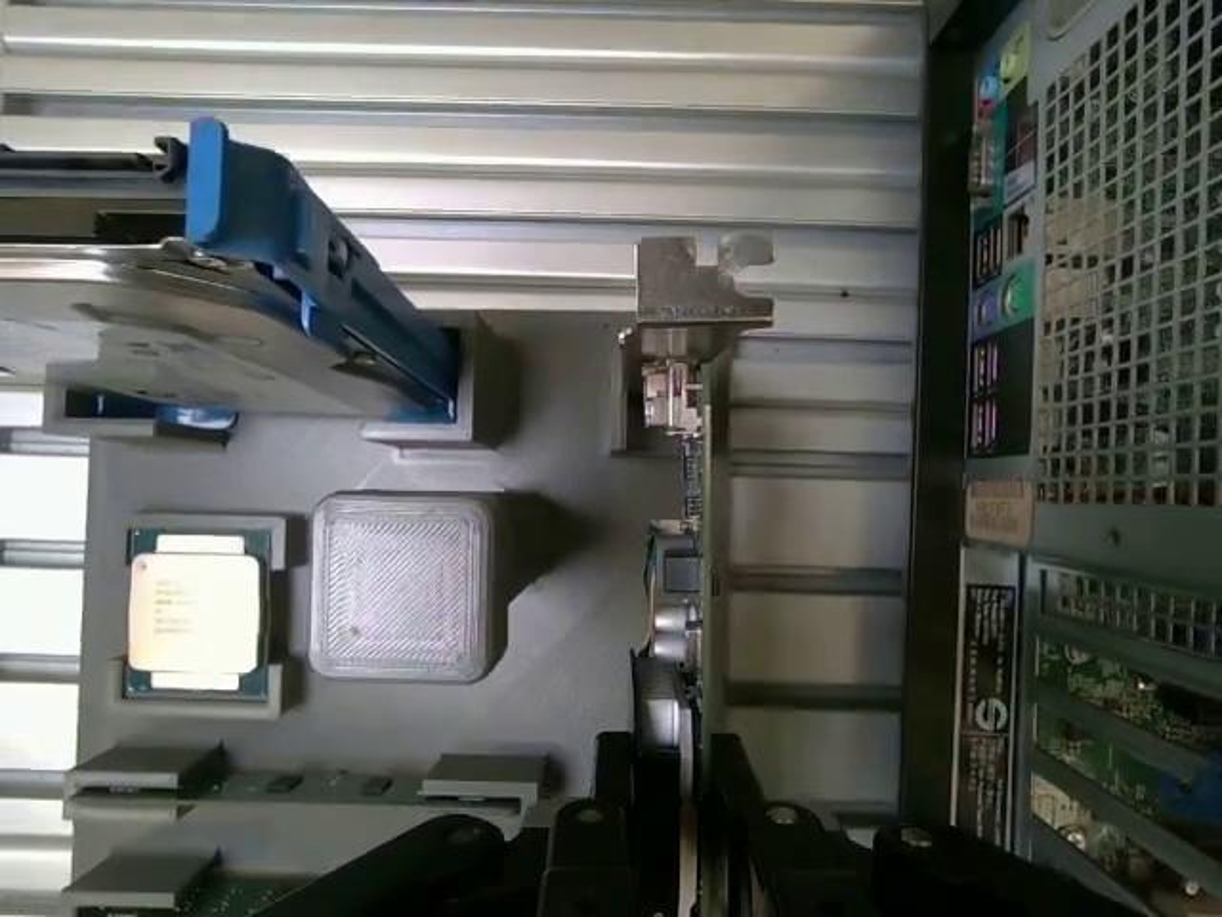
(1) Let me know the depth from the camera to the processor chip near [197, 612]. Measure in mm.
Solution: 239mm.
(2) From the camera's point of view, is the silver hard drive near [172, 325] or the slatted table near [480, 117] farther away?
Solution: The slatted table is farther.
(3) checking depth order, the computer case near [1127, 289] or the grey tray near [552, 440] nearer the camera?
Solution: The closer one is the computer case.
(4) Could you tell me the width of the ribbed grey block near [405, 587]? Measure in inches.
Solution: Roughly 1.1in.
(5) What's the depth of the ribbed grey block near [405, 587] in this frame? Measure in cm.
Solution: 11.2cm.
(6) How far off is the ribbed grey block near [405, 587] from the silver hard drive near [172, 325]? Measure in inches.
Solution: Around 2.7in.
